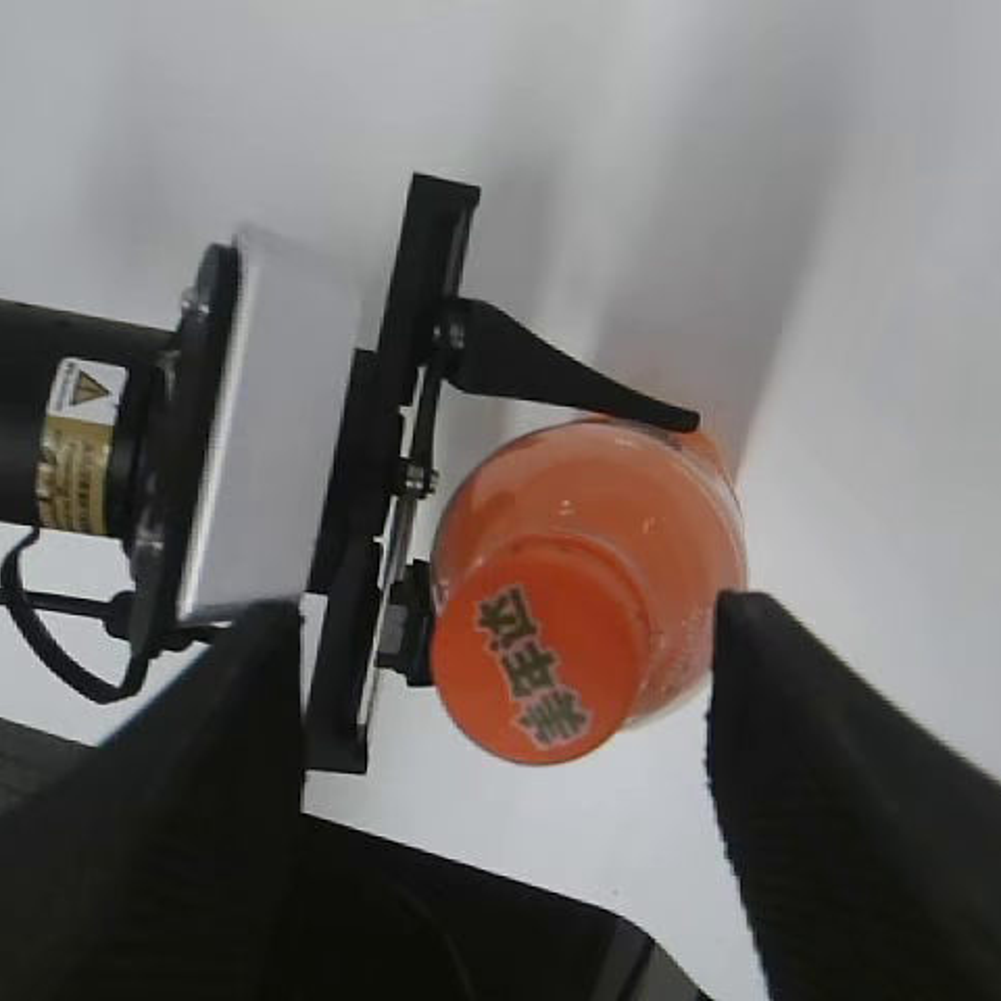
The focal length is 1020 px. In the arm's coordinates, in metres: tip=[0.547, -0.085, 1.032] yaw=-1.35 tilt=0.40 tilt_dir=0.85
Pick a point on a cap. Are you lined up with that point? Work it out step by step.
Cap: pixel (536, 664)
Where the gripper would land: (540, 633)
Gap right in the picture ≈ -0.001 m
Gap up in the picture ≈ -0.004 m
Picture right, in the arm's axes = (cos(yaw), sin(yaw)) = (cos(-1.35), sin(-1.35)) = (0.219, -0.976)
Picture up, in the arm's axes = (-sin(yaw), cos(yaw)) = (0.976, 0.219)
Move = gap right × picture right + gap up × picture up = -0.001 × (0.219, -0.976) + (-0.004) × (0.976, 0.219) = (-0.004, 0.000) m
Goal = tip + move = (0.547, -0.085) + (-0.004, 0.000) = (0.543, -0.085) m
Length of the move = √((-0.004)² + 0.000²) = 0.004 m
Lined up (within 0.02 m)? 0.004 < 0.02, so yes
